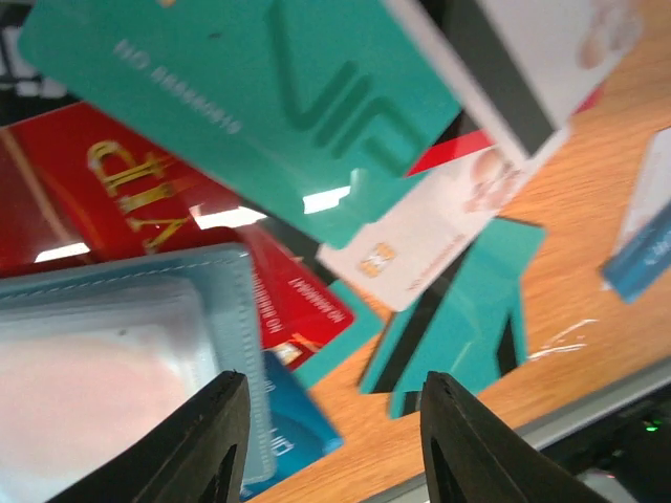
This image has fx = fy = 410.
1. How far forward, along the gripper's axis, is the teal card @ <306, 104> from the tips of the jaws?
2.9 centimetres
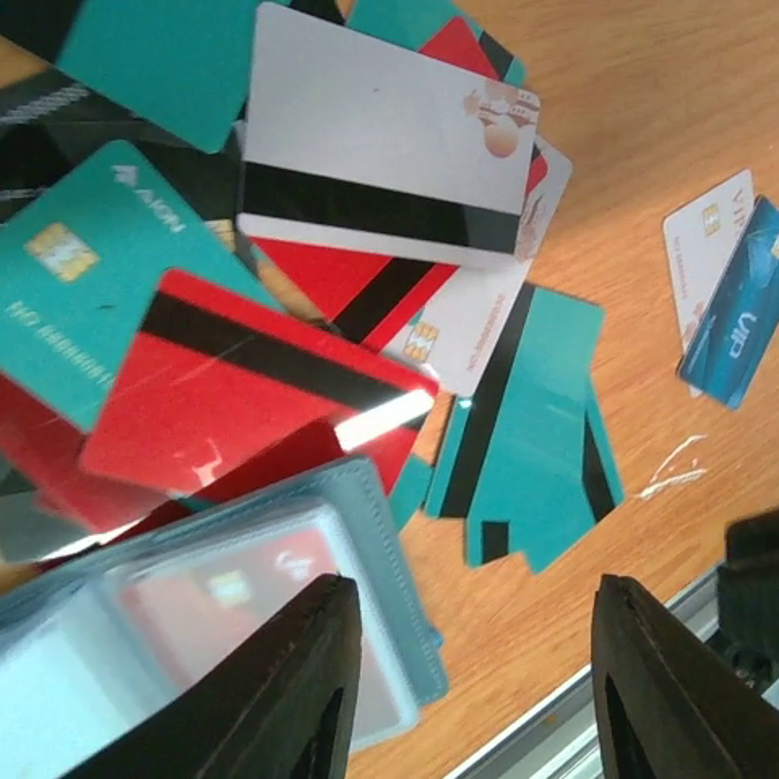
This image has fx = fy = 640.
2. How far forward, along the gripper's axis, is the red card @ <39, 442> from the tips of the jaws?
5.3 centimetres
